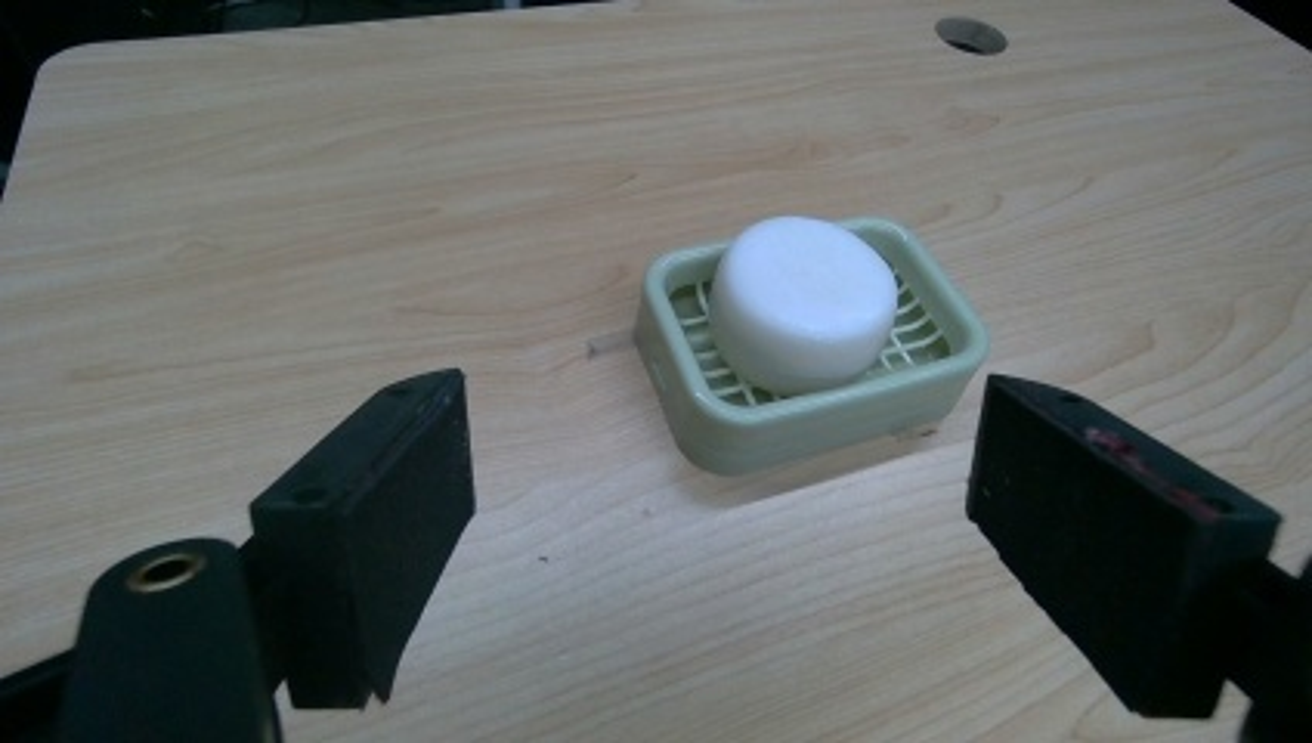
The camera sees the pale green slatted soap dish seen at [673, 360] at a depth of 23.7 centimetres.
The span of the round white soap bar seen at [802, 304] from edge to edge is 6.4 centimetres.
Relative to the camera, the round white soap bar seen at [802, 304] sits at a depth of 22.7 centimetres.
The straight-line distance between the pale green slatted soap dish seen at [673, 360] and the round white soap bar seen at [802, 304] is 4.9 centimetres.
